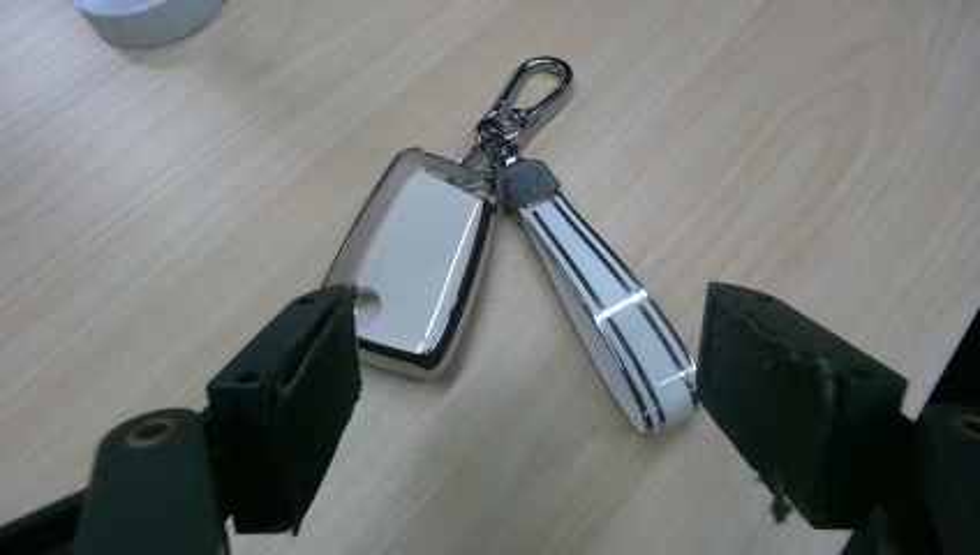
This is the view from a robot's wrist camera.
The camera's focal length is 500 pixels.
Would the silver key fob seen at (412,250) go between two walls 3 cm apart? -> No
